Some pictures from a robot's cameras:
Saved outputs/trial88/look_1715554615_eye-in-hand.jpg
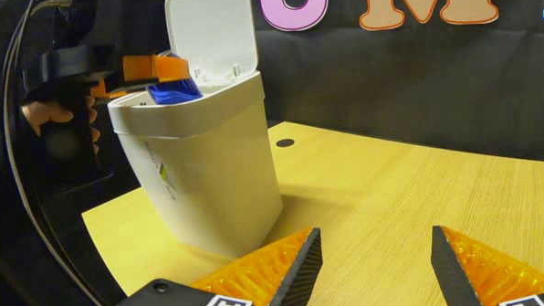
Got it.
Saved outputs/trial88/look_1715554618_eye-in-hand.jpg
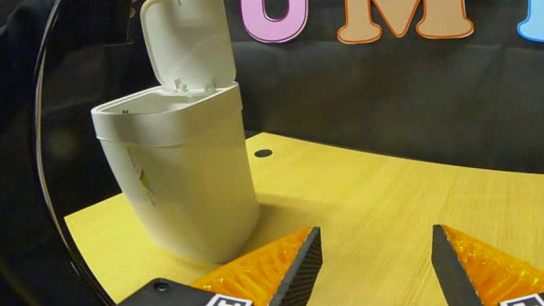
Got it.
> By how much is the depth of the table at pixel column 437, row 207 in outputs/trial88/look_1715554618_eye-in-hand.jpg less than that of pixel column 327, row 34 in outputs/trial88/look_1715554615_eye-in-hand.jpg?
244 mm
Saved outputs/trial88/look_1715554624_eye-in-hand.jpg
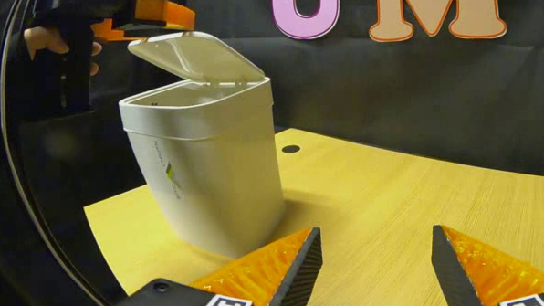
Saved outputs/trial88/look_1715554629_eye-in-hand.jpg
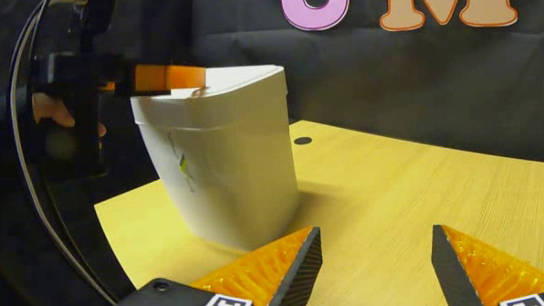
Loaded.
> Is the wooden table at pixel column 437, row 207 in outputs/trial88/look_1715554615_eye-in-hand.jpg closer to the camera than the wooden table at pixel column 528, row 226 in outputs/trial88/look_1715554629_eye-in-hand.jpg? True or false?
false
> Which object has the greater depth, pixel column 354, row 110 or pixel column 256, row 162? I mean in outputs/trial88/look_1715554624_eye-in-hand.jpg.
pixel column 354, row 110
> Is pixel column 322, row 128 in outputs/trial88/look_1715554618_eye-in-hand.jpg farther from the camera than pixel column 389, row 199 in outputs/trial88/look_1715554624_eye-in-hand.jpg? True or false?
true
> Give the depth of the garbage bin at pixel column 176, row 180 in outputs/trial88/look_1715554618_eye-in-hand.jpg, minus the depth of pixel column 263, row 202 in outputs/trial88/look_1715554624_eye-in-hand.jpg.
-106 mm
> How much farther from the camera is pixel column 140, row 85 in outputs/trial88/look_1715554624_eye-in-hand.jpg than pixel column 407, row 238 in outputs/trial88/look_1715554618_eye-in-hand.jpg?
696 mm
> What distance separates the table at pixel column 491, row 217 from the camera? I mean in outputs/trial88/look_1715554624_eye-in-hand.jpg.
414 mm
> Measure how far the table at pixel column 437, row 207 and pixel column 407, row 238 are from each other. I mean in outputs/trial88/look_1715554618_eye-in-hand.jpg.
112 mm
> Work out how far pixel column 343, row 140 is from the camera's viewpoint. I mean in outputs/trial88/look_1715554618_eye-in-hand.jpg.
821 mm
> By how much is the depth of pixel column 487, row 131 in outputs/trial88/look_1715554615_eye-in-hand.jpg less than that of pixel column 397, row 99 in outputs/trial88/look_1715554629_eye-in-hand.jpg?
147 mm
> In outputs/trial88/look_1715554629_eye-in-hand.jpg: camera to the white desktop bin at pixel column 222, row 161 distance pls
366 mm
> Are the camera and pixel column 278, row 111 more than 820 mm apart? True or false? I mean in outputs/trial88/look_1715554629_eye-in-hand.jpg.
false
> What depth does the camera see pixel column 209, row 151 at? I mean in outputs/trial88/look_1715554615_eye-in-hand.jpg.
352 mm
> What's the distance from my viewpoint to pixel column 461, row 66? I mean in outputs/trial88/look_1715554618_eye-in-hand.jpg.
545 mm
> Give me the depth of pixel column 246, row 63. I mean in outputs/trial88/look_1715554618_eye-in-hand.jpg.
914 mm
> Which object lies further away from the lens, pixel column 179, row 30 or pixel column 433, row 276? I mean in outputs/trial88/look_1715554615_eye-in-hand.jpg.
pixel column 179, row 30
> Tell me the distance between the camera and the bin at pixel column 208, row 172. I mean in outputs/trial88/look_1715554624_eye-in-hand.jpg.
372 mm
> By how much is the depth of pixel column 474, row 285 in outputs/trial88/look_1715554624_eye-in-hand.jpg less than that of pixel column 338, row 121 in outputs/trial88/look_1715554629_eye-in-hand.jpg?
803 mm
